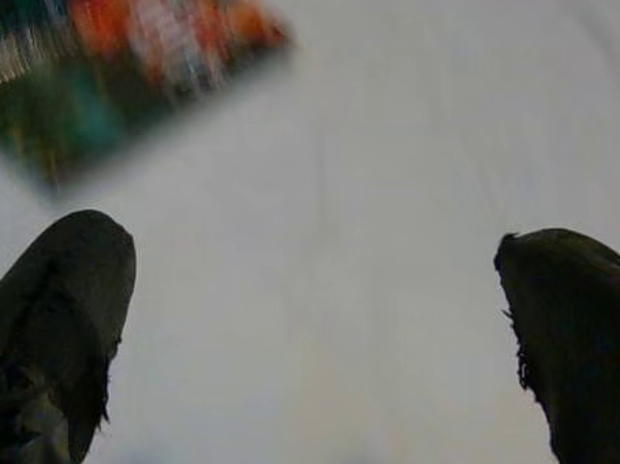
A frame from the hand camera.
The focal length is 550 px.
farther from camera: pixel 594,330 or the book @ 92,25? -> the book @ 92,25
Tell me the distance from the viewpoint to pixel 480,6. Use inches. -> 18.9 in
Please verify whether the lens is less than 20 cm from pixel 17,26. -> no
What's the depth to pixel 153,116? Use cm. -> 30.2 cm
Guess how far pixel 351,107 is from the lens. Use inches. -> 14.2 in
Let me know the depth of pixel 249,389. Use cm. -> 23.6 cm
